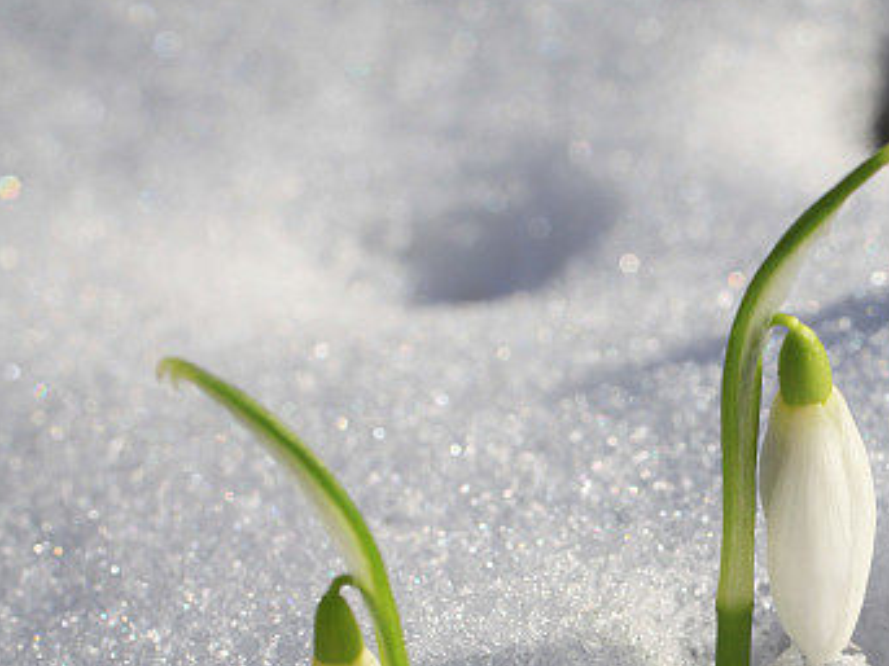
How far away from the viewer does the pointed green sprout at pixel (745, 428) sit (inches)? ~9.5 inches.
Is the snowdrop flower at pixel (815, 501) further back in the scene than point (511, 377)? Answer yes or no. No.
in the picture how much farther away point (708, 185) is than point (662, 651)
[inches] ~3.3 inches.
